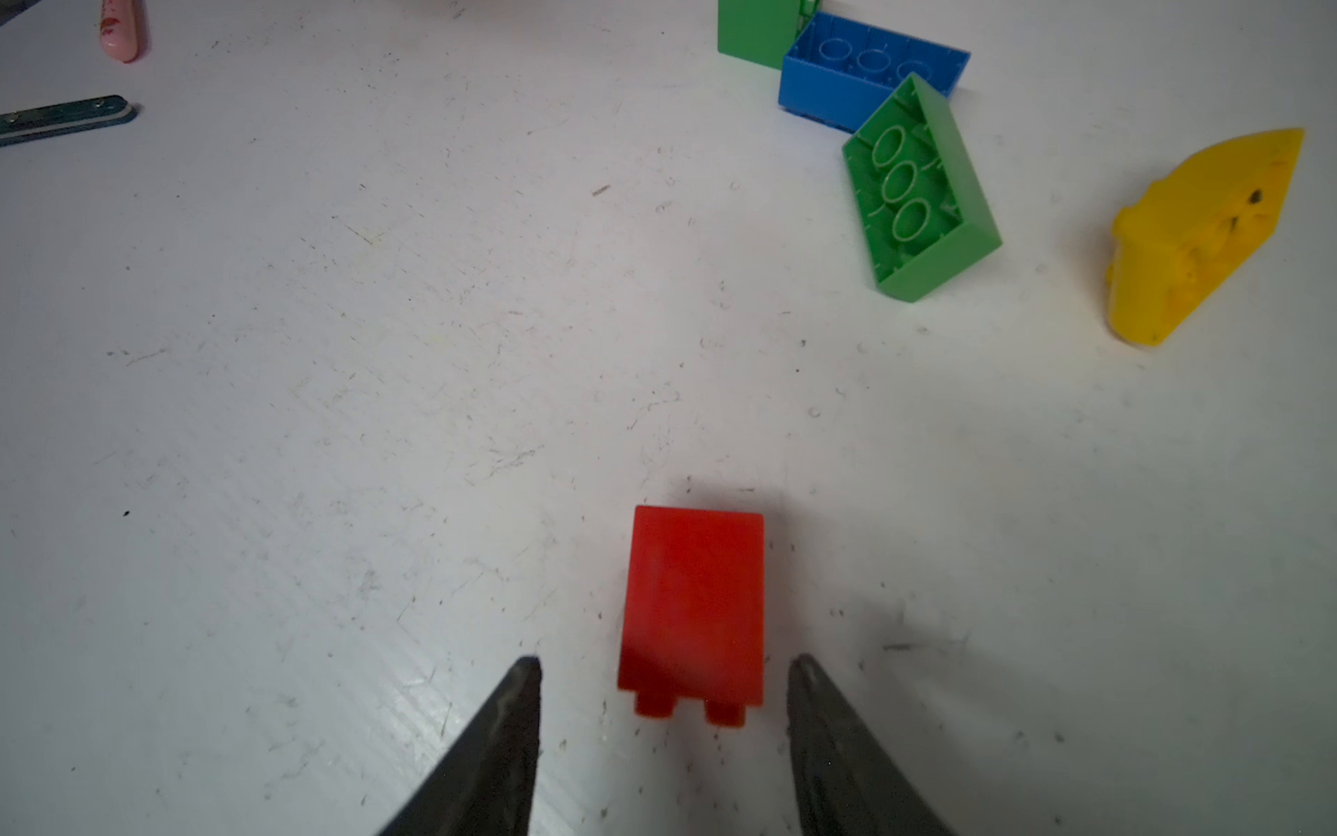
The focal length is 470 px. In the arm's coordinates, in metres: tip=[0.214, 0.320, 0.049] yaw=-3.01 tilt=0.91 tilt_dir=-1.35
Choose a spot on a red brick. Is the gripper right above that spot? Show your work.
Red brick: at (691, 600)
Where the gripper would land: (671, 679)
Gap right in the image: about 0.005 m
Gap up in the image: about 0.015 m
Image right, in the arm's axes = (cos(yaw), sin(yaw)) = (cos(-3.01), sin(-3.01)) = (-0.991, -0.131)
Image up, in the arm's axes = (-sin(yaw), cos(yaw)) = (0.131, -0.991)
Move = gap right * image right + gap up * image up = 0.005 * (-0.991, -0.131) + 0.015 * (0.131, -0.991) = (-0.003, -0.016) m
Target = tip + move = (0.214, 0.320) + (-0.003, -0.016) = (0.211, 0.304) m
Length of the move = sqrt((-0.003)^2 + (-0.016)^2) = 0.016 m
Lined up (within 0.02 m)? 0.016 < 0.02, so yes
